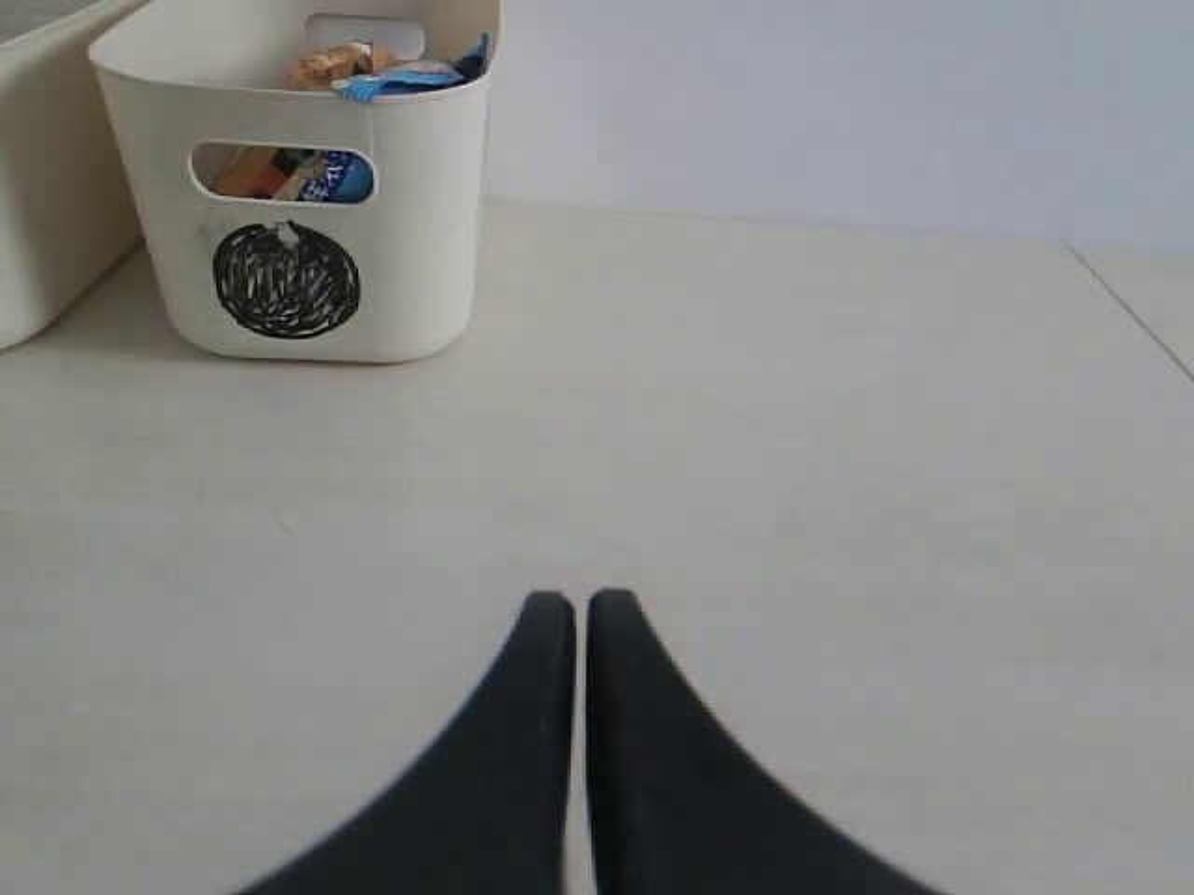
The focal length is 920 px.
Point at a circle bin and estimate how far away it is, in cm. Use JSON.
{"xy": [288, 282], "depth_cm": 43.8}
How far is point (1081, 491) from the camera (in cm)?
43.8
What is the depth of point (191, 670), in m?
0.319
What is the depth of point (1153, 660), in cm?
35.6
